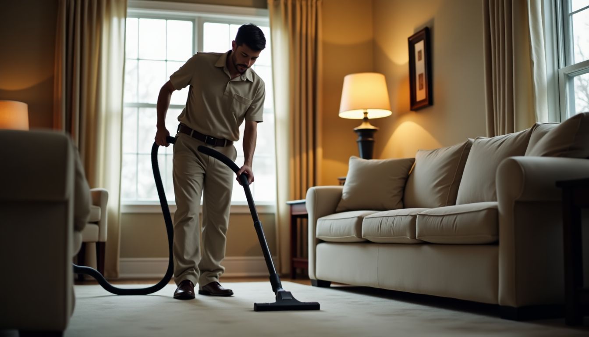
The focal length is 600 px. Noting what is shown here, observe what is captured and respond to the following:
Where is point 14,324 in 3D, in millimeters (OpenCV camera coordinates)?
(-735, 410, 1567)

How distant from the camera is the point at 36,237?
1.58 metres

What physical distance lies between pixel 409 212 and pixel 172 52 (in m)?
3.29

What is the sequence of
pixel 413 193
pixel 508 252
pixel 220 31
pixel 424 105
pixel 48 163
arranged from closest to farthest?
pixel 48 163 → pixel 508 252 → pixel 413 193 → pixel 424 105 → pixel 220 31

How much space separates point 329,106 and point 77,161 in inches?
164

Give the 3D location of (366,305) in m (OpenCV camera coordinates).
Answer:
(0.34, 0.65, 2.82)

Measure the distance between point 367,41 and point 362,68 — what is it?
28 centimetres

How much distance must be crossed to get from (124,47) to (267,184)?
175 centimetres

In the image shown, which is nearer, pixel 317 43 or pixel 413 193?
pixel 413 193

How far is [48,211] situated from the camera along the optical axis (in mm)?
1592

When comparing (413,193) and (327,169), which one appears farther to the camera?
(327,169)

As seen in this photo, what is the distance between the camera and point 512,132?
3406 millimetres

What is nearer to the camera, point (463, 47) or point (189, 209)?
point (189, 209)

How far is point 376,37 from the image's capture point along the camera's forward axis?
19.0ft

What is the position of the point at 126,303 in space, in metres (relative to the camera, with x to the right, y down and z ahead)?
(-0.80, 0.64, 2.83)

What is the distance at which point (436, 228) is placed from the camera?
2.68 meters

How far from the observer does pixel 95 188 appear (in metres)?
5.02

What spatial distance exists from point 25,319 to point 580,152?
2.12 metres

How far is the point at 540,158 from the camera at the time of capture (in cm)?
232

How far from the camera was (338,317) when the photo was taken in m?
2.36

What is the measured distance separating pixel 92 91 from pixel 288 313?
11.0 feet

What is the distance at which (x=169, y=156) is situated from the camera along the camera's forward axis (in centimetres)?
532

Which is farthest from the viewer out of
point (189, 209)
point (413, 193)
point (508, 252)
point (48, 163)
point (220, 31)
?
point (220, 31)
